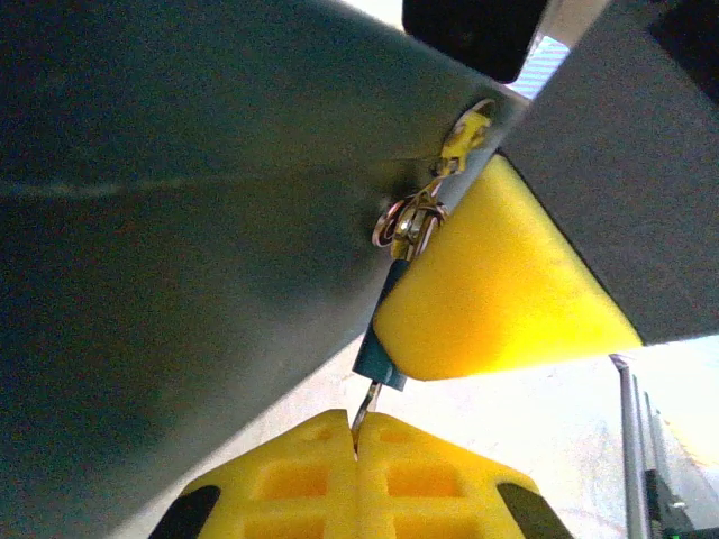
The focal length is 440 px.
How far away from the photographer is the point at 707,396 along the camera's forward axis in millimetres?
594

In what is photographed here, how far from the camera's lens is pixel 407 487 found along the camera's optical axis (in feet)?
0.236

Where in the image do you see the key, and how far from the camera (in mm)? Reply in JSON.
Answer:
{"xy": [381, 357], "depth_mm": 86}

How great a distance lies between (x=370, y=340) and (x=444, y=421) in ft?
0.552

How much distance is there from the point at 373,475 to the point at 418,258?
0.036 m

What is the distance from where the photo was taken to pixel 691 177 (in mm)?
60

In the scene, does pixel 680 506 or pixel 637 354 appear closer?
pixel 680 506

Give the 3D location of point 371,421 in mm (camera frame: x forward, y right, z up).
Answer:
(84, 3, -29)

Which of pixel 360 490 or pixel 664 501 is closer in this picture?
pixel 360 490

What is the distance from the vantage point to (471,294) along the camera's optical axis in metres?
0.074

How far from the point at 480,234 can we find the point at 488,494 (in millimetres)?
39

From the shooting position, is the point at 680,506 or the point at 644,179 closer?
the point at 644,179

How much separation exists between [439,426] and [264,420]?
110mm

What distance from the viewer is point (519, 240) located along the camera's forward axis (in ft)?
0.225

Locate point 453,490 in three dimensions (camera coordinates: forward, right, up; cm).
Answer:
(6.8, 1.6, -3.4)

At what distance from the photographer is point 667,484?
0.473 m

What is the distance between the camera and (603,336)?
0.067 metres

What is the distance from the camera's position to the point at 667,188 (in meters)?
0.062
